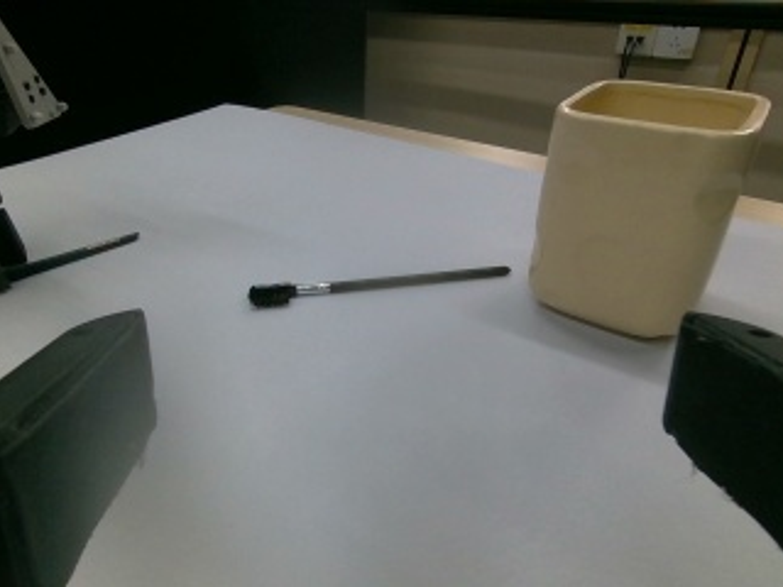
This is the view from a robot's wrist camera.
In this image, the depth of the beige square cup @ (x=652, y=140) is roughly 8.8 inches.
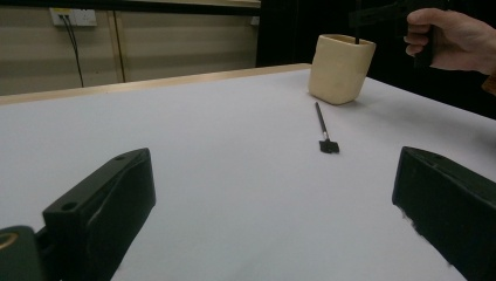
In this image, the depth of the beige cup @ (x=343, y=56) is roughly 16.6 inches.
